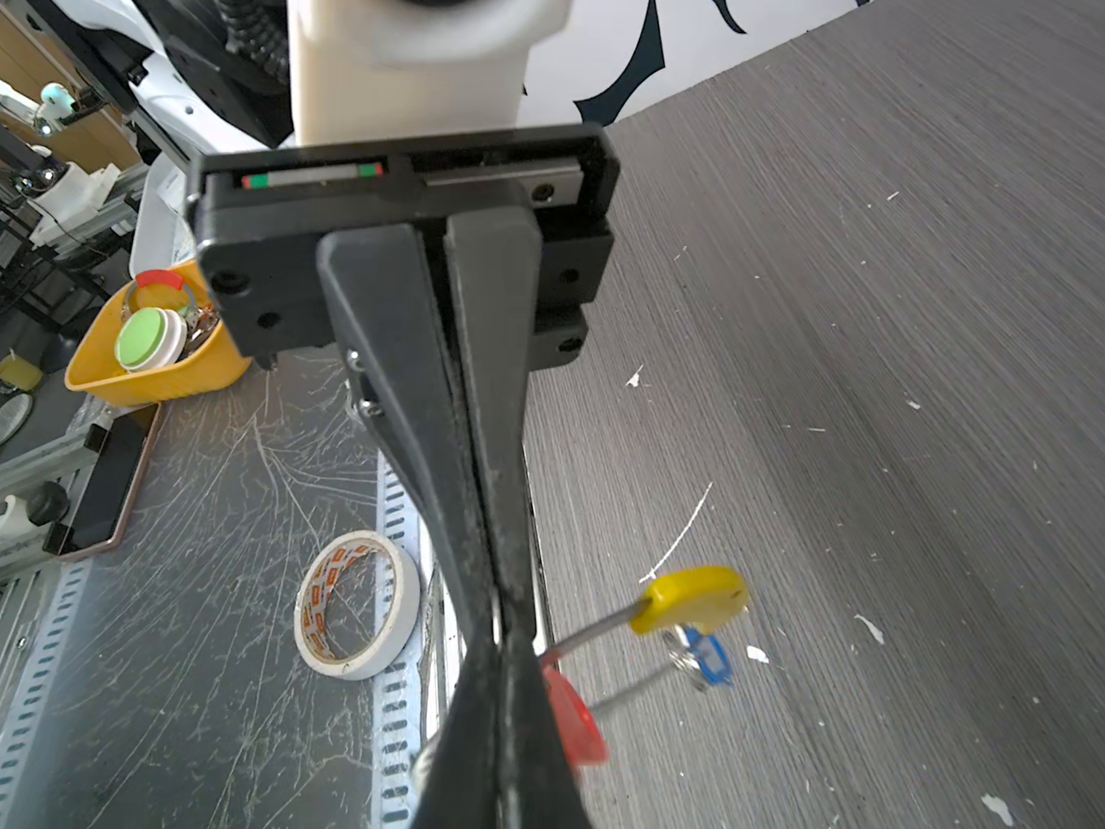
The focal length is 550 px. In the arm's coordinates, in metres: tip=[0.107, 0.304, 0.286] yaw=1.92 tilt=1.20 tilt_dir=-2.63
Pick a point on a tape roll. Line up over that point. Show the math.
Tape roll: at (356, 607)
Going straight down, the gripper lands at: (691, 780)
Error right in the picture ~ -0.220 m
Error up in the picture ~ 0.104 m
Picture right, in the arm's axes = (cos(yaw), sin(yaw)) = (cos(1.92), sin(1.92)) = (-0.342, 0.940)
Picture up, in the arm's axes = (-sin(yaw), cos(yaw)) = (-0.940, -0.342)
Move = error right * picture right + error up * picture up = -0.220 * (-0.342, 0.940) + 0.104 * (-0.940, -0.342) = (-0.023, -0.242) m
New position = tip + move = (0.107, 0.304) + (-0.023, -0.242) = (0.084, 0.062) m
Length of the move = sqrt((-0.023)**2 + (-0.242)**2) = 0.243 m
Lined up before the move (within 0.02 m)? 0.243 >= 0.02, so no
